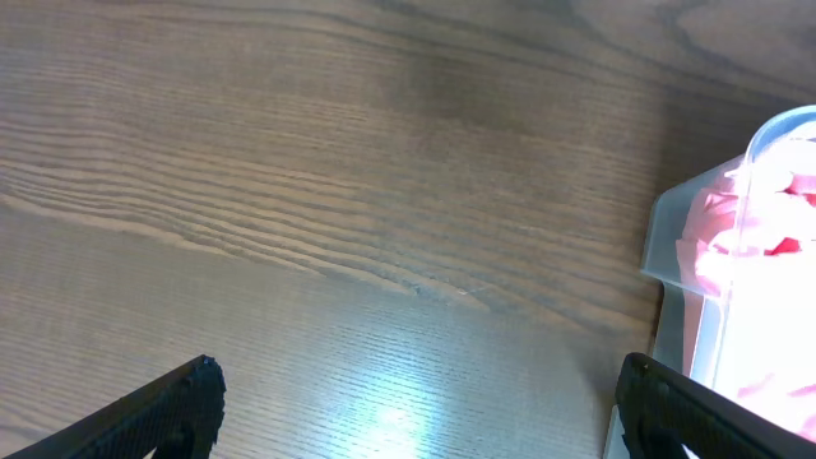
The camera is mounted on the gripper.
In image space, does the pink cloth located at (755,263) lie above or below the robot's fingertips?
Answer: above
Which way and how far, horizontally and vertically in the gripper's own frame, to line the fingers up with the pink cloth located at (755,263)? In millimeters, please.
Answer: 177 mm to the right, 35 mm down
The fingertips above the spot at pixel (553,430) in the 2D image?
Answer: yes
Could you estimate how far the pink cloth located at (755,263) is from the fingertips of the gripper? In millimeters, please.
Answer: 212 mm
